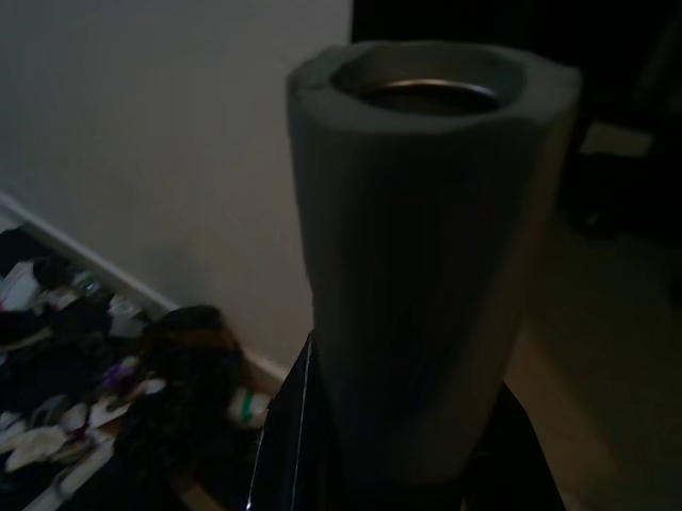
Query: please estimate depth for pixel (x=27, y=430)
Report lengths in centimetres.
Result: Estimated at 53.3 cm.
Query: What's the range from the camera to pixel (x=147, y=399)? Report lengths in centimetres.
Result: It's about 54.9 cm away.
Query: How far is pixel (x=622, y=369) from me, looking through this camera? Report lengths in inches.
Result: Its depth is about 28.5 in.
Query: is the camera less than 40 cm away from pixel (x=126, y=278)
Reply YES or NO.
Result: NO
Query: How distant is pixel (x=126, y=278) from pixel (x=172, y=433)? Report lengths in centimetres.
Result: ~29.9 cm
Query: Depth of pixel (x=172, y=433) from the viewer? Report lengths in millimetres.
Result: About 510 mm.
